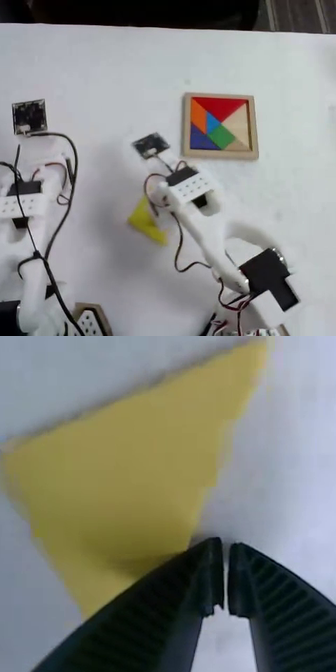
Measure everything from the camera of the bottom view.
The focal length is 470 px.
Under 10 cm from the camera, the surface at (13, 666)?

No

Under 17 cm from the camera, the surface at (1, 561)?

Yes

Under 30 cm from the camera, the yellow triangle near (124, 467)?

Yes

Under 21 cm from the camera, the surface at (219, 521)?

Yes

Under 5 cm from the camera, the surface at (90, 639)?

No

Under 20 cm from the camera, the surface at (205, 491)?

Yes

